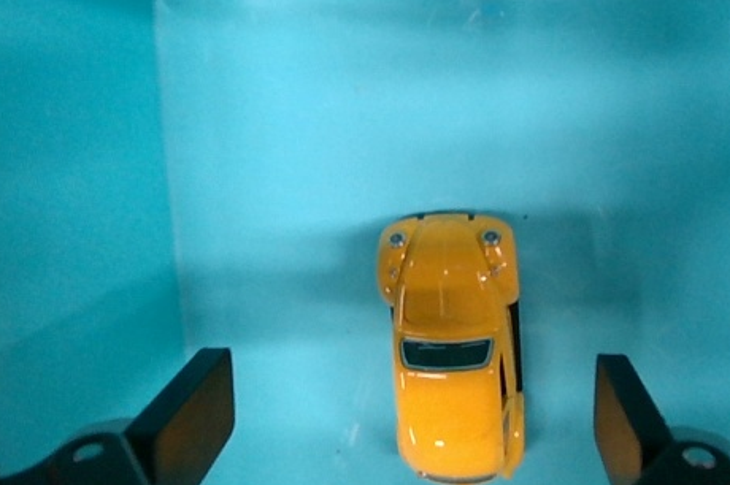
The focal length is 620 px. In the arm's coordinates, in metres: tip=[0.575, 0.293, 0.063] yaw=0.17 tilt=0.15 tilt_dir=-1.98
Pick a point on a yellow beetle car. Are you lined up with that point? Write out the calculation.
Yellow beetle car: at (453, 349)
Going straight down, the gripper lands at: (431, 325)
Error right in the picture ≈ 0.007 m
Error up in the picture ≈ -0.007 m
Picture right, in the arm's axes = (cos(yaw), sin(yaw)) = (cos(0.17), sin(0.17)) = (0.986, 0.169)
Picture up, in the arm's axes = (-sin(yaw), cos(yaw)) = (-0.169, 0.986)
Move = error right × picture right + error up × picture up = 0.007 × (0.986, 0.169) + (-0.007) × (-0.169, 0.986) = (0.008, -0.006) m
New position = tip + move = (0.575, 0.293) + (0.008, -0.006) = (0.583, 0.287) m
Length of the move = √(0.008² + (-0.006)²) = 0.010 m
Lined up (within 0.02 m)? 0.010 < 0.02, so yes
